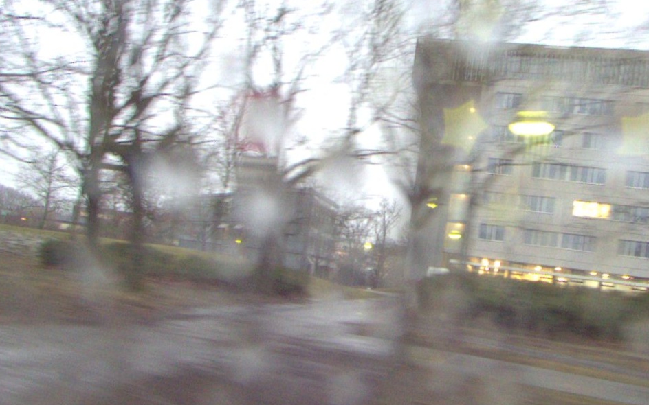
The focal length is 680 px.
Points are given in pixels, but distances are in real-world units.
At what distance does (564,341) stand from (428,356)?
34.9 feet

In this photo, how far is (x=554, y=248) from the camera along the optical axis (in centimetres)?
7469

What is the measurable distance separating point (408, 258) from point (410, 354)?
2.72ft

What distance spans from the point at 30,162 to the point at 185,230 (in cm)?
2579

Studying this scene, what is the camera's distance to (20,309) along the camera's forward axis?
11.7 meters

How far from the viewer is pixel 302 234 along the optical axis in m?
6.42

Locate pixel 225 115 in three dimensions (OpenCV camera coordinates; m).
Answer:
(-0.90, -0.75, 6.38)

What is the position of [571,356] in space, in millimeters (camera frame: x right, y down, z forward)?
(5764, 3440, 15340)

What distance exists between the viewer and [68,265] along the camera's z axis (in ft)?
82.0

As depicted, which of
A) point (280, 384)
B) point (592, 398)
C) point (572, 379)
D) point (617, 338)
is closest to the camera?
point (280, 384)

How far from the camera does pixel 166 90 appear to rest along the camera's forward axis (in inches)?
248

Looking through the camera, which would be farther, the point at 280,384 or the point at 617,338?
the point at 617,338

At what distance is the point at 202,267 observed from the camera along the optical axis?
248 inches

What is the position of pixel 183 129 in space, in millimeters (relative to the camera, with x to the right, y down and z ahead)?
(-1276, -632, 6350)

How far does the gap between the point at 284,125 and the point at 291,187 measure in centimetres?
55

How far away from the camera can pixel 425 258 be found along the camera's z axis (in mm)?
6061

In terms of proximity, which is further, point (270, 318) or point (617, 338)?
point (617, 338)

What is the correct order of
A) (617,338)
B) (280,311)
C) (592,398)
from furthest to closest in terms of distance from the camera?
(617,338), (592,398), (280,311)

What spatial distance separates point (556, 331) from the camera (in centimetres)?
2086

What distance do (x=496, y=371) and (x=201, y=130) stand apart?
20.8 ft

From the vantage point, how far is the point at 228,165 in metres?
6.46

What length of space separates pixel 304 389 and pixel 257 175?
7.20ft

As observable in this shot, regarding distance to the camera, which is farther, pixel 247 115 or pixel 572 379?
pixel 572 379
